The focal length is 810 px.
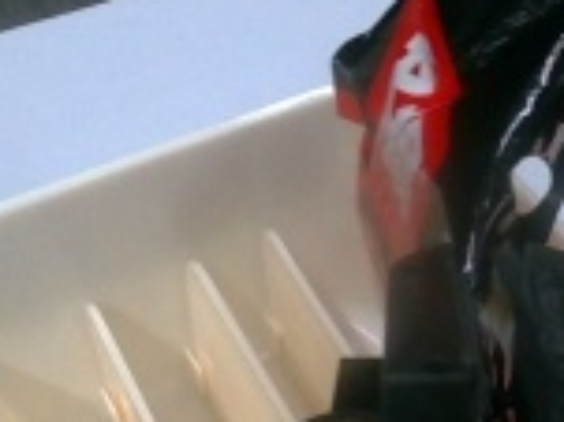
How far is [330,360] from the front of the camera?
0.21m

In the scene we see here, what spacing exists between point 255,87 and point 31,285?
16.8cm

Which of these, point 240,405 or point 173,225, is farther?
point 240,405

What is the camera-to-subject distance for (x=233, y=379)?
0.21 meters

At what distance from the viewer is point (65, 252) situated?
0.602 feet

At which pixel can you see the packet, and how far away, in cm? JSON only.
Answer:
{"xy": [468, 113], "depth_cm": 10.5}

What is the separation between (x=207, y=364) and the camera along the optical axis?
23.0 centimetres

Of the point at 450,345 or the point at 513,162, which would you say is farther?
the point at 513,162

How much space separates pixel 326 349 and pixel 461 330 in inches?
5.06

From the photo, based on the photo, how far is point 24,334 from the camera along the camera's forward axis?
193 millimetres

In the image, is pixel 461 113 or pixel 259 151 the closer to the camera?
pixel 461 113

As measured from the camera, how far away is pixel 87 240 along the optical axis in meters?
0.18

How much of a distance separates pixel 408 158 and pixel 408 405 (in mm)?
47

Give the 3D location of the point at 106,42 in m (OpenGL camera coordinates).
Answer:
(-0.069, 0.067, -0.348)

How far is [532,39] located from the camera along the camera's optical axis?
10.1cm

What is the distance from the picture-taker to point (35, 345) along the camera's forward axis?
19.7cm

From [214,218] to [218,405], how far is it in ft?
0.21

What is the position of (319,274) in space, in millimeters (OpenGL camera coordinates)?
(11, -18, -234)
